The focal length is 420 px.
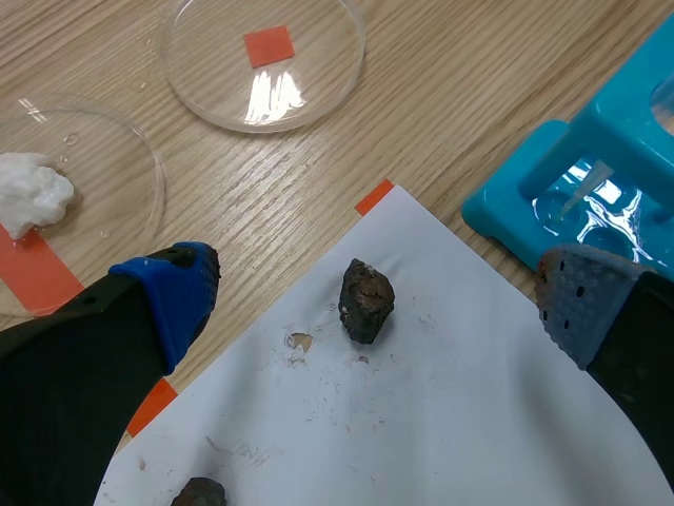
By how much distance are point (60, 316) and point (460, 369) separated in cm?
12.6

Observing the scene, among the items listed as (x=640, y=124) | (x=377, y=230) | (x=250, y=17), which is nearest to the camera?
(x=640, y=124)

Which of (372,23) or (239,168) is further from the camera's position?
(372,23)

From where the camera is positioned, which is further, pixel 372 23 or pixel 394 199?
pixel 372 23

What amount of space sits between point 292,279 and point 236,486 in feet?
0.241

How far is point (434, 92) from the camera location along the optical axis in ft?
0.616

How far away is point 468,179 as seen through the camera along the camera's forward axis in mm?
175

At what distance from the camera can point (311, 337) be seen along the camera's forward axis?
6.03 inches

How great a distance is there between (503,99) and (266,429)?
17.2cm

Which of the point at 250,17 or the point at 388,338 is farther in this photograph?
the point at 250,17

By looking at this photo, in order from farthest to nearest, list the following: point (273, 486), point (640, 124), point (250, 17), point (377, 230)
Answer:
point (250, 17) > point (377, 230) > point (273, 486) > point (640, 124)

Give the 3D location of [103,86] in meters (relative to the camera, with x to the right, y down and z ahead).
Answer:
(-0.106, -0.078, 0.184)

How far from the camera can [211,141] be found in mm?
177

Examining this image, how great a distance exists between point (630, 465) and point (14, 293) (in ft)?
0.759

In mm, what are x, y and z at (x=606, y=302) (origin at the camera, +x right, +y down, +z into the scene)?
(57, 9, 88)

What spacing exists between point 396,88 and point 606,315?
5.43 inches

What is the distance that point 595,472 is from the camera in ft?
0.463

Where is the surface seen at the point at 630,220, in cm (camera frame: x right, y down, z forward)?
(11.0, -1.5, 15.5)

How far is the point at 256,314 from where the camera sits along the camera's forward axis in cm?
15.6

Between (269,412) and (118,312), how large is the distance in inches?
3.24

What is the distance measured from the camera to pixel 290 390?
14.7 centimetres

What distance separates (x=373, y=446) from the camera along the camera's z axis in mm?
143

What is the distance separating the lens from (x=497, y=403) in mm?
147
